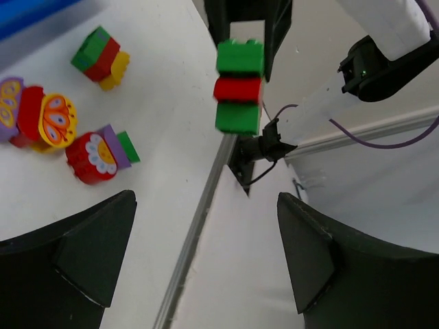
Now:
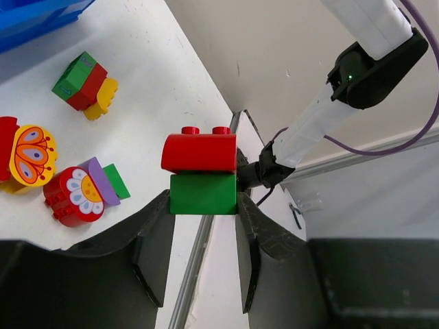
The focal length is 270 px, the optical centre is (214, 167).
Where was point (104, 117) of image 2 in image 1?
[117, 88]
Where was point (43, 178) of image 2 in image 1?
[66, 140]
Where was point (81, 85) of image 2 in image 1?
[97, 58]
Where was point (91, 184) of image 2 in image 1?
[106, 148]
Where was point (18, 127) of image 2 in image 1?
[44, 95]
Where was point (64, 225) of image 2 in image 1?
[83, 182]
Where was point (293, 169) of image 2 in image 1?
[296, 146]
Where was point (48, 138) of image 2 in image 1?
[69, 106]
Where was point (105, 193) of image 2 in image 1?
[118, 156]
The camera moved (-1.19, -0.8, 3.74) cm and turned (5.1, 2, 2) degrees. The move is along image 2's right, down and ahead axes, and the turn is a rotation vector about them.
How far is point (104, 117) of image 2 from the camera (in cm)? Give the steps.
In image 1: (117, 88)
Lens distortion: small
With the camera's turn undone = (117, 88) rotated by (-5.1, -2, -2) degrees = (106, 116)
Disparity in x = 106 - 104 = 2 px, too small to triangulate
Estimated depth ≈ 38.6 cm
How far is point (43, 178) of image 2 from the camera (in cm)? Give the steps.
In image 1: (66, 140)
Lens distortion: small
With the camera's turn undone = (66, 140) rotated by (-5.1, -2, -2) degrees = (54, 169)
Disparity in x = 54 - 43 = 11 px
Pixels from centre = 54 - 214 = -160 px
Depth = (focal length · move right - pixels from centre · move ahead) / disparity = (270 · (-1.19) - (-160) · 3.74) / 11 = (-321.3 - (-598.4)) / 11 = 277.1 / 11 = 25.2 cm
